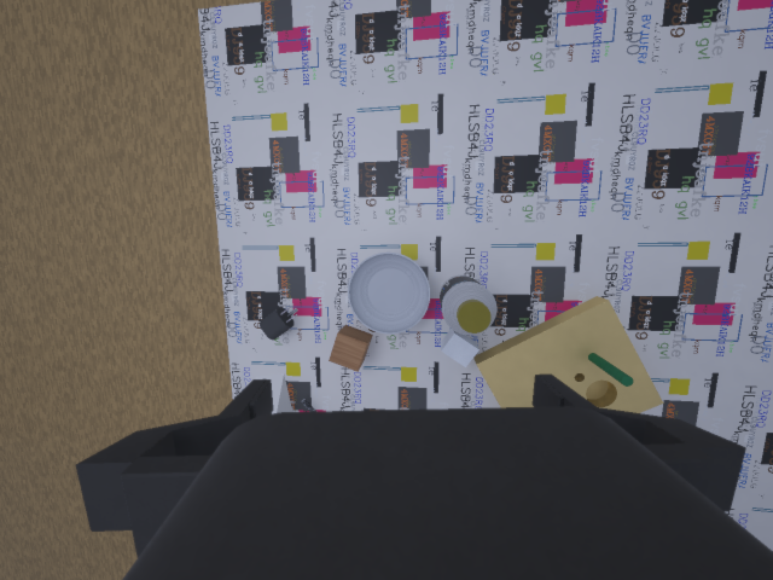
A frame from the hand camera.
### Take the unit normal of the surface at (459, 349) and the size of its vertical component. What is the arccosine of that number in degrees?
0

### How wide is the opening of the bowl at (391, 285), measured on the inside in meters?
0.099

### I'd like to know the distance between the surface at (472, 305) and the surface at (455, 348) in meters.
0.111

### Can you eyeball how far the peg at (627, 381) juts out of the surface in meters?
0.065

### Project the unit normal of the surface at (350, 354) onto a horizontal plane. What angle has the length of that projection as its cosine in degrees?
90

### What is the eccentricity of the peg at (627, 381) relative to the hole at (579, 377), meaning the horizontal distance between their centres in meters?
0.029

